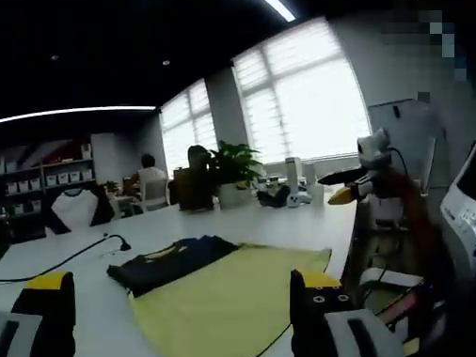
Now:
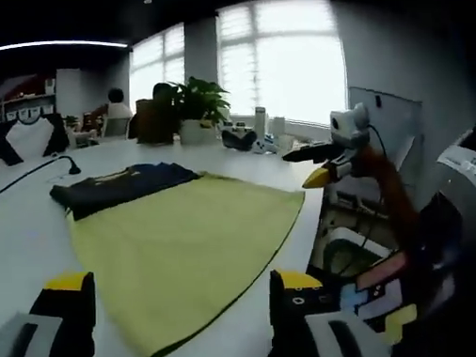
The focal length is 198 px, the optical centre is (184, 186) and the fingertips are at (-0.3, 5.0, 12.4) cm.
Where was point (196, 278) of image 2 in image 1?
[234, 338]
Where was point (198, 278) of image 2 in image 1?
[235, 338]
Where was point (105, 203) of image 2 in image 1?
[159, 282]
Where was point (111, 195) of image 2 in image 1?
[163, 274]
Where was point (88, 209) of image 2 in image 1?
[145, 288]
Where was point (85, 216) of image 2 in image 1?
[142, 294]
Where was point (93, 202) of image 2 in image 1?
[148, 281]
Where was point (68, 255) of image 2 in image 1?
[132, 329]
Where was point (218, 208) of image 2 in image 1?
[254, 278]
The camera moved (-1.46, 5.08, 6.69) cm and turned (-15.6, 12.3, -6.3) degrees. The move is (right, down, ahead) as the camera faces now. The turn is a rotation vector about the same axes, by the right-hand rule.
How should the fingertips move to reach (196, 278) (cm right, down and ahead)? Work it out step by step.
In image 1: (234, 338)
Lens distortion: too large to triangulate
Estimated depth ≈ 17.4 cm
Right of the camera ≈ 1.1 cm
Down from the camera ≈ 8.8 cm
Offset = (right, down, depth) - fingertips = (1.1, 8.8, 17.4) - (-0.3, 5.0, 12.4) = (1.4, 3.8, 5.0) cm
Between the fingers? no
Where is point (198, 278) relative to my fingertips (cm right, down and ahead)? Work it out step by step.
In image 1: (235, 338)
Lens distortion: too large to triangulate
Estimated depth ≈ 17.4 cm
Right of the camera ≈ 1.3 cm
Down from the camera ≈ 8.8 cm
Offset = (right, down, depth) - fingertips = (1.3, 8.8, 17.4) - (-0.3, 5.0, 12.4) = (1.6, 3.8, 5.0) cm
Between the fingers? no
